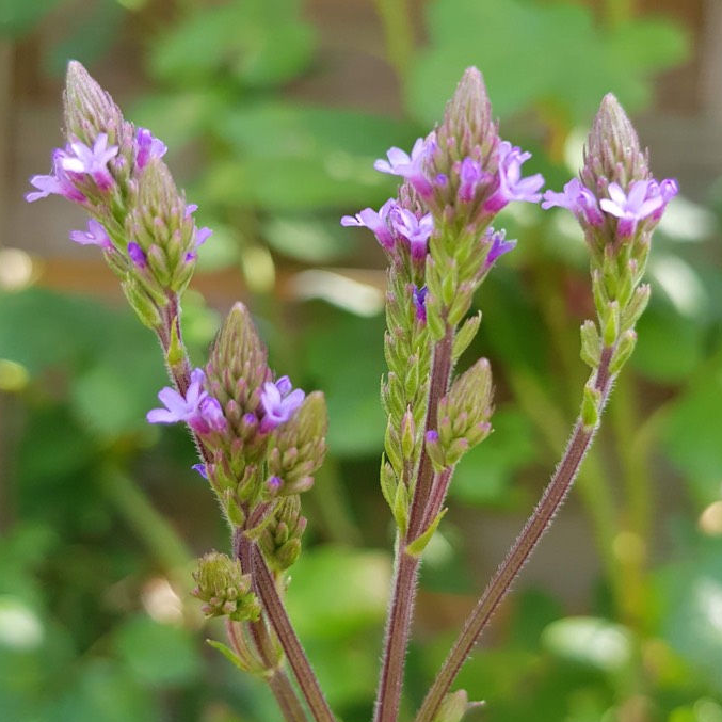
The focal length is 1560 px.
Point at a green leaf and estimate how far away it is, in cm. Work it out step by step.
Pixel: (304, 157)
Opposite edges: (210, 172), (413, 140)
Span in pixels = √((413 - 210)² + (172 - 140)²) = 206 px
Actual span ≈ 3.6 cm
Depth = focal length × actual span / span in pixels = 1560 × 3.6 / 206 = 27.3 cm
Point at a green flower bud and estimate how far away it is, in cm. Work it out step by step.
Pixel: (240, 378)
Opposite edges: (234, 307), (246, 456)
Span in pixels = √((246 - 234)² + (456 - 307)²) = 149 px
Actual span ≈ 1.2 cm
Depth = focal length × actual span / span in pixels = 1560 × 1.2 / 149 = 12.6 cm
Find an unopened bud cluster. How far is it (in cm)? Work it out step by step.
Pixel: (612, 239)
Opposite edges: (593, 424), (615, 98)
Span in pixels = √((615 - 593)² + (424 - 98)²) = 327 px
Actual span ≈ 2.8 cm
Depth = focal length × actual span / span in pixels = 1560 × 2.8 / 327 = 13.4 cm
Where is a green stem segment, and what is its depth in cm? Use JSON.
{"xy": [503, 579], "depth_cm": 13.0}
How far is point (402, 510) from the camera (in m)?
0.13
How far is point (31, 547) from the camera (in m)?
0.30
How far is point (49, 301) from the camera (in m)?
0.30
